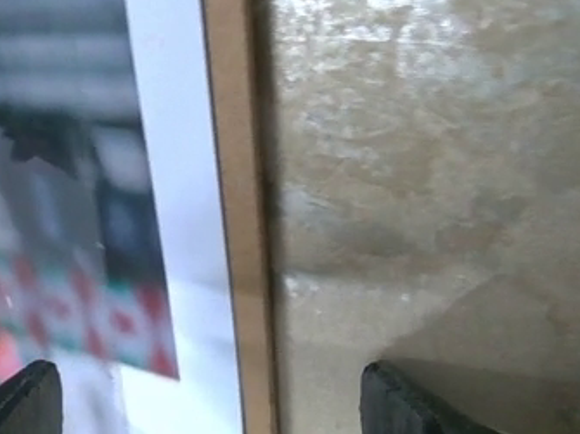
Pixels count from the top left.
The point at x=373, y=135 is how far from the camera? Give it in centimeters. Approx. 13cm
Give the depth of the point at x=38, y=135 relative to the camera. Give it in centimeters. Approx. 17cm
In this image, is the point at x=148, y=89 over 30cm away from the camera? No
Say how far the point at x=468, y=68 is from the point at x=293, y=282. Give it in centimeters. Approx. 5cm
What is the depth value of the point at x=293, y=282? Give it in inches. Approx. 6in
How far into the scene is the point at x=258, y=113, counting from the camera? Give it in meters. Approx. 0.14m
